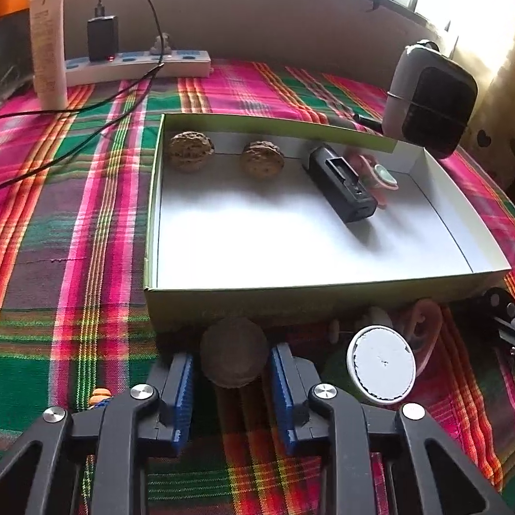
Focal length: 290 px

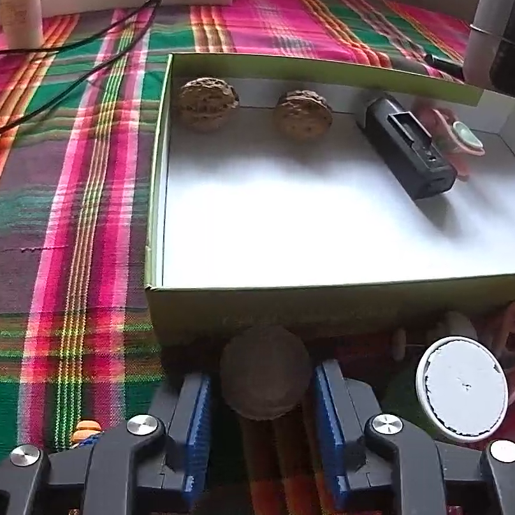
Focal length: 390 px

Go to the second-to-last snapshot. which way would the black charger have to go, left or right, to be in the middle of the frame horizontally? left
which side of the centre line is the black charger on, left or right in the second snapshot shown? right
